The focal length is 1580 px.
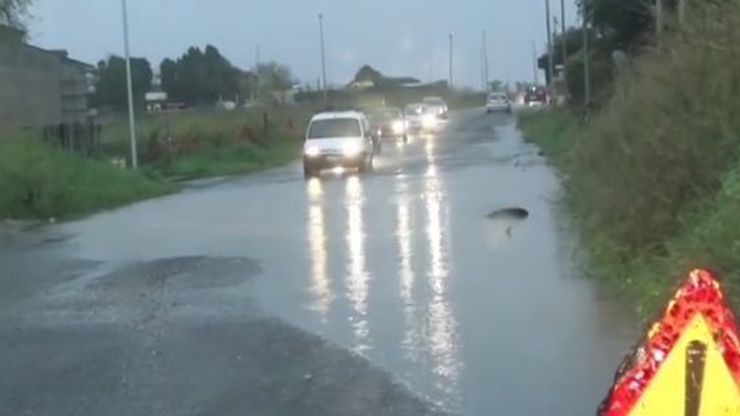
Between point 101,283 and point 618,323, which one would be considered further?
point 101,283

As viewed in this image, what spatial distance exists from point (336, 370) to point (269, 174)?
30.7m

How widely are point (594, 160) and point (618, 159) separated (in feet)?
4.67

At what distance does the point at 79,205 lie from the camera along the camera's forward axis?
2888 centimetres

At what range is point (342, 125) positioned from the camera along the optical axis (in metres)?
38.7

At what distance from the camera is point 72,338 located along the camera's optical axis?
12.0 meters

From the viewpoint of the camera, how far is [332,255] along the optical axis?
17.6 meters

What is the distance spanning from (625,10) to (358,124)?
29.0ft

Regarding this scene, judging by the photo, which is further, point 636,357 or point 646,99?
point 646,99

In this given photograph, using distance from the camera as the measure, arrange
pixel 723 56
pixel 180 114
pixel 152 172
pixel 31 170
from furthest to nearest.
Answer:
pixel 180 114
pixel 152 172
pixel 31 170
pixel 723 56

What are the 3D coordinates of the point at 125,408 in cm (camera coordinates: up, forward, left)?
(-116, 910, 141)

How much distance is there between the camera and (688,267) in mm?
10345

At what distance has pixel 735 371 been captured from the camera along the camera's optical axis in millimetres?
7140

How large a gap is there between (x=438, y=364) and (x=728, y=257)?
1.98 metres

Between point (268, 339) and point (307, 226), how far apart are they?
1006cm

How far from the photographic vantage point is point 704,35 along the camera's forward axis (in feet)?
45.6

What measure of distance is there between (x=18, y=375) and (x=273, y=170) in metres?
33.4

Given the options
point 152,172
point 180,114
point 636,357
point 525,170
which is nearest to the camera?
point 636,357

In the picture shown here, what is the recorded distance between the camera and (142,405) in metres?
9.18

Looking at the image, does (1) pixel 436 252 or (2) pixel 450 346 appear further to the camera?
(1) pixel 436 252

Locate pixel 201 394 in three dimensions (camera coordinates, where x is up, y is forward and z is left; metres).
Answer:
(-1.12, 9.47, 1.01)

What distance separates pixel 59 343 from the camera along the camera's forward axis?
11.8 meters

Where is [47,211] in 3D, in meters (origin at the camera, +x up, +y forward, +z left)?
(-0.06, 27.55, 5.66)
